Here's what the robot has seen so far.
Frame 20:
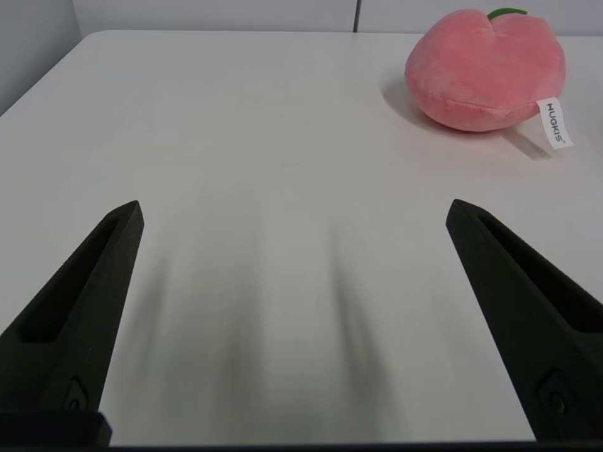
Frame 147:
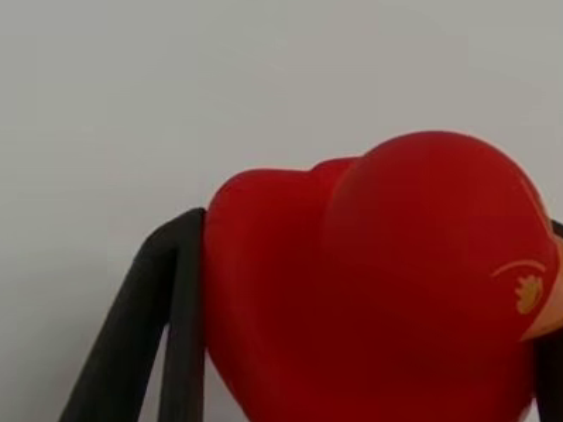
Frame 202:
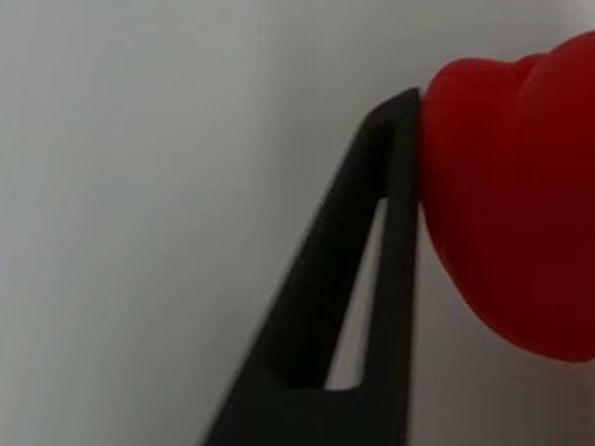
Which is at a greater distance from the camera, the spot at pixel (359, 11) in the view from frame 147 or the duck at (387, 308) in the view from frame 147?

the spot at pixel (359, 11) in the view from frame 147

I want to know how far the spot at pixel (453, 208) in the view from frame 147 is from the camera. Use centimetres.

around 9.6 centimeters

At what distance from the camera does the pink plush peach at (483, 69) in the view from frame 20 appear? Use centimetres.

around 32.6 centimeters

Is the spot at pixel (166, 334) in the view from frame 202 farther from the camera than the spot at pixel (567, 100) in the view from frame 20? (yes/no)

no

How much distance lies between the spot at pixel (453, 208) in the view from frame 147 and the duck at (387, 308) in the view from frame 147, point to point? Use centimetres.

around 1.3 centimeters

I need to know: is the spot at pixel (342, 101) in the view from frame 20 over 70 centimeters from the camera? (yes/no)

no

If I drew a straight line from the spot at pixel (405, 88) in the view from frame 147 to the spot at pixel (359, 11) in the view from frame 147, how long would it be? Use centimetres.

around 3.0 centimeters

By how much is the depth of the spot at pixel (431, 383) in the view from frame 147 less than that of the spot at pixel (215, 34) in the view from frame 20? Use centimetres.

46.1 centimeters

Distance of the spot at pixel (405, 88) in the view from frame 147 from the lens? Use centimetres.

around 22.5 centimeters

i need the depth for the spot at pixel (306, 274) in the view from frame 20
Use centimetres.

around 23.9 centimeters

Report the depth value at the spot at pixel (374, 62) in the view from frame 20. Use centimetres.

around 50.1 centimeters

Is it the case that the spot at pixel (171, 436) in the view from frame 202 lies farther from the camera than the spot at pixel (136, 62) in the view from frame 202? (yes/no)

no

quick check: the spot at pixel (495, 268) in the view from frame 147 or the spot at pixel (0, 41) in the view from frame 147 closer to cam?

the spot at pixel (495, 268) in the view from frame 147

